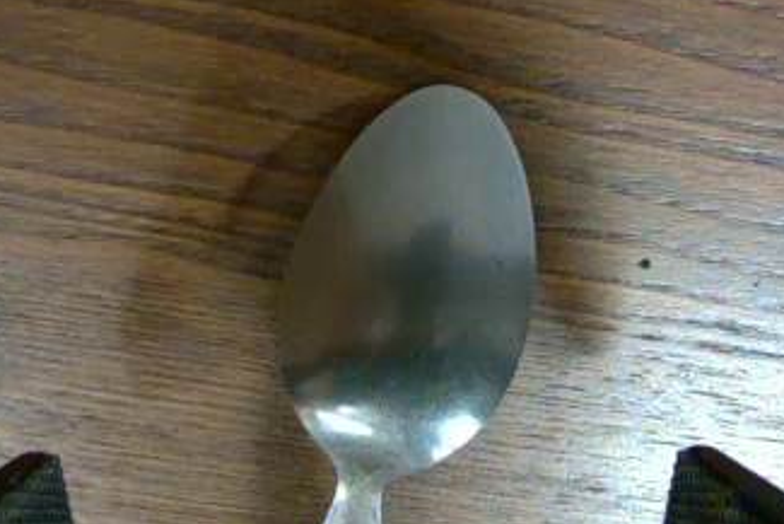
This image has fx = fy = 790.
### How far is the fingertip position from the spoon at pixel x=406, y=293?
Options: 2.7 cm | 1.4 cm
2.7 cm

